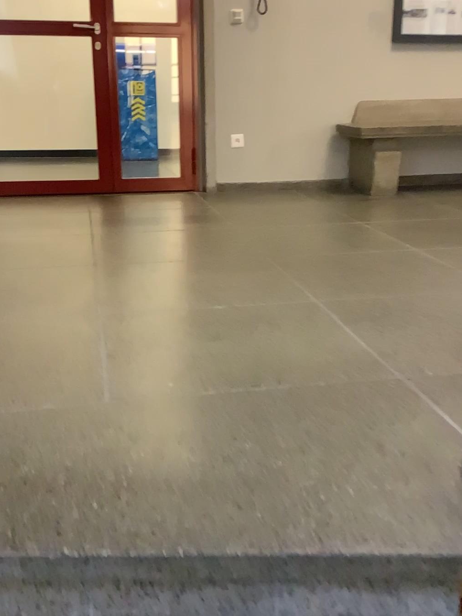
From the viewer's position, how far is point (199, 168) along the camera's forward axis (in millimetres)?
4866

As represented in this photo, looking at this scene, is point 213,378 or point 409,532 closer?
point 409,532

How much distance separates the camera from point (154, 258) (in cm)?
302

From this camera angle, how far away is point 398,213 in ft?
13.2

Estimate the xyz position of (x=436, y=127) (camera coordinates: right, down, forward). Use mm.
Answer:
(1337, -1173, 4679)

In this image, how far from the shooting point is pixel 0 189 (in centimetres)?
484

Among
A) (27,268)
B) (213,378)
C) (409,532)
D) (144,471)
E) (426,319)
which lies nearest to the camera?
(409,532)

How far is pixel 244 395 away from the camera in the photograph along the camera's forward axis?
1.72 metres

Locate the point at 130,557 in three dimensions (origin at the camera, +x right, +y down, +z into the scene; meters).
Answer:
(-0.16, 0.39, 1.17)

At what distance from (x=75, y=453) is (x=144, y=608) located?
34cm

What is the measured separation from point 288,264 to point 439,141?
217 centimetres

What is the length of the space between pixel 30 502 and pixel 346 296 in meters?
1.47

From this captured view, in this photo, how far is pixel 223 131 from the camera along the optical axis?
15.9 ft

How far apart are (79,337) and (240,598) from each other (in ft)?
3.46

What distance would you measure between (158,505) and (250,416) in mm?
389

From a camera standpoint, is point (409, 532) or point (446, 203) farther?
point (446, 203)

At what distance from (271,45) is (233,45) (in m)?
0.26

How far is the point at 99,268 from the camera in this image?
2.88m

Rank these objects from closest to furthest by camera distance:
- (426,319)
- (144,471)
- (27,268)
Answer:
(144,471)
(426,319)
(27,268)

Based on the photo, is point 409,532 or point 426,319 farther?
point 426,319

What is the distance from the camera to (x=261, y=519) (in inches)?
48.9

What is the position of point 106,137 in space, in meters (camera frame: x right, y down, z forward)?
(-0.83, -1.14, 4.83)

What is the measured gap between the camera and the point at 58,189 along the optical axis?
15.9ft
